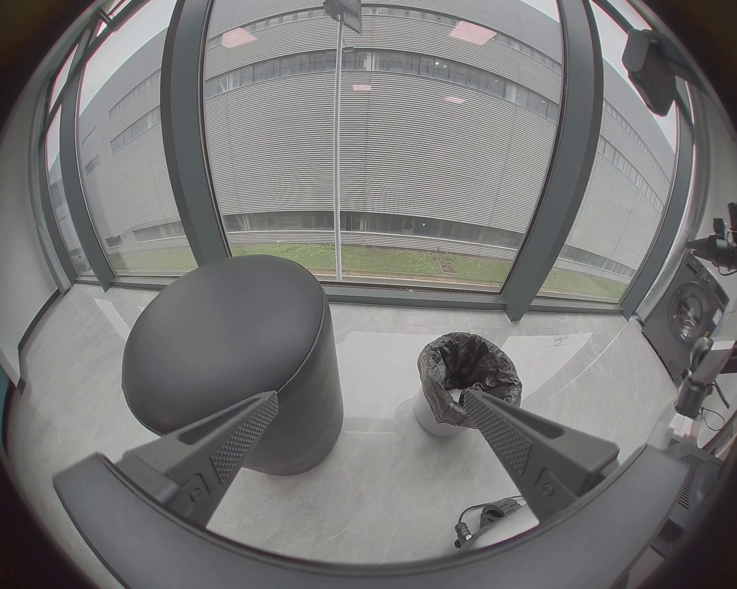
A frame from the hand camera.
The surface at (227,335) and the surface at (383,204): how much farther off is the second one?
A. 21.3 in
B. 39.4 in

A. 21.3 in

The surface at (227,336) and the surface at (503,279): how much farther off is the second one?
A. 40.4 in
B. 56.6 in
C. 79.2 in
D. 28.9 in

D. 28.9 in

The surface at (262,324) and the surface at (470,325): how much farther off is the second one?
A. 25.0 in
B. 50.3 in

A. 25.0 in

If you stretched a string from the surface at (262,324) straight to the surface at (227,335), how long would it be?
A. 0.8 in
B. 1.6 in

B. 1.6 in

